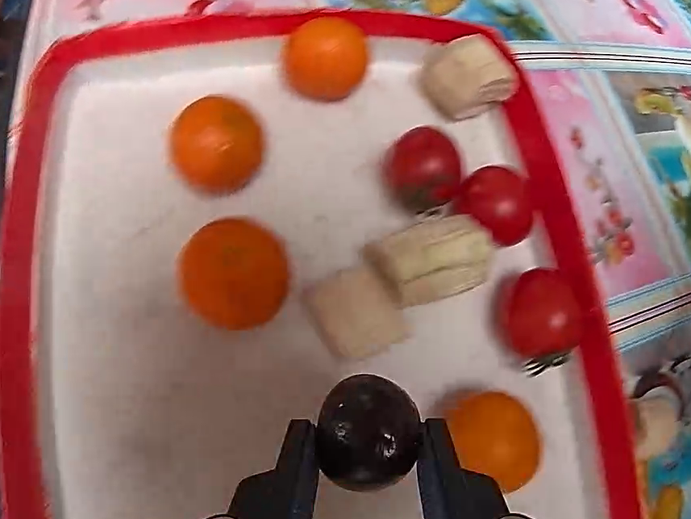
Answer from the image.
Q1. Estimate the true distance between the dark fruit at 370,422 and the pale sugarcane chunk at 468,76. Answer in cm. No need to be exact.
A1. 15 centimetres

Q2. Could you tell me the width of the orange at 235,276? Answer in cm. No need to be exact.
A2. 3 centimetres

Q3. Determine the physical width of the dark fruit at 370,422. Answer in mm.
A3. 24 millimetres

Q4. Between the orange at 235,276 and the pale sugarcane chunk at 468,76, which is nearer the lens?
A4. The orange

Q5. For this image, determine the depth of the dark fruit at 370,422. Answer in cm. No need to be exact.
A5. 11 centimetres

